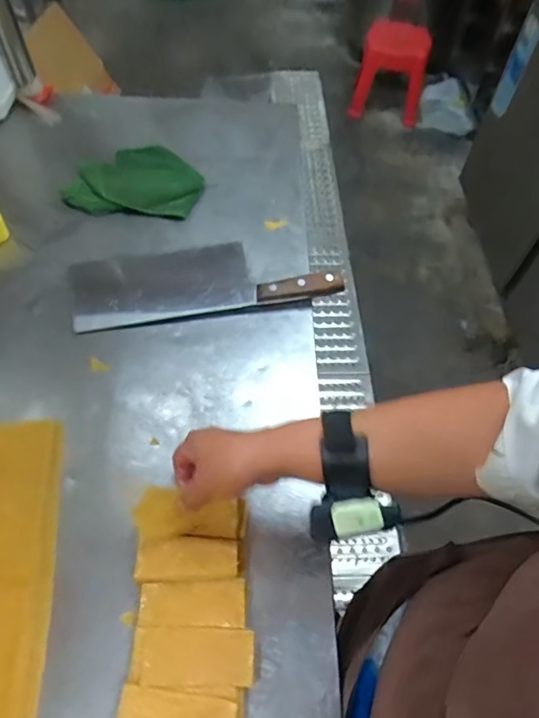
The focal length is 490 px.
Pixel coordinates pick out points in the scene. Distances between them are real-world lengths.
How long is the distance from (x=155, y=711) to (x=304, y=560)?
0.175m

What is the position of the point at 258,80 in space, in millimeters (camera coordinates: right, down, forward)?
(-30, -734, 1294)

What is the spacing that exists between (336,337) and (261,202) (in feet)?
3.110

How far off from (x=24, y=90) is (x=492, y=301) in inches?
60.53

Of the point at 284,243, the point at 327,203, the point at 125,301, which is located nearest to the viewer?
the point at 125,301

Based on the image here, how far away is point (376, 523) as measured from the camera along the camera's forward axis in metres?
0.382

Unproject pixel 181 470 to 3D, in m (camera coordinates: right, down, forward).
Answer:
(-0.083, 0.106, 0.468)

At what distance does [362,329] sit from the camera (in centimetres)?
162.7

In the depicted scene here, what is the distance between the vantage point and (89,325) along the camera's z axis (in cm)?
61.3

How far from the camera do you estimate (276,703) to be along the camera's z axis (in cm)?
41.9

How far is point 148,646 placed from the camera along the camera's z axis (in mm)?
420

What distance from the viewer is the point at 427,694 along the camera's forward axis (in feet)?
0.973

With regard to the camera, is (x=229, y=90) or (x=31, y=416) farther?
(x=229, y=90)

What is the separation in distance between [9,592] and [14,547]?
38mm

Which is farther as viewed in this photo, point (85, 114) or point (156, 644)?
point (85, 114)

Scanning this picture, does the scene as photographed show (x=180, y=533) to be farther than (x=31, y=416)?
No

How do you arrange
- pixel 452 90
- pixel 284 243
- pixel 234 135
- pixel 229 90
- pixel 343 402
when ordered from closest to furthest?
pixel 284 243
pixel 234 135
pixel 229 90
pixel 343 402
pixel 452 90

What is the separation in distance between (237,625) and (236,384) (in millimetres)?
254

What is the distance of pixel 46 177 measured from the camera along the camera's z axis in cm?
94.2

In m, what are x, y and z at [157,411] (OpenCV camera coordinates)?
(-0.127, 0.060, 0.557)

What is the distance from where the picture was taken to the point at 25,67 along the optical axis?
0.832 m

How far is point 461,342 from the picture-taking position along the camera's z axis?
1.683m

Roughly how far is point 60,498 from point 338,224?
1664 millimetres
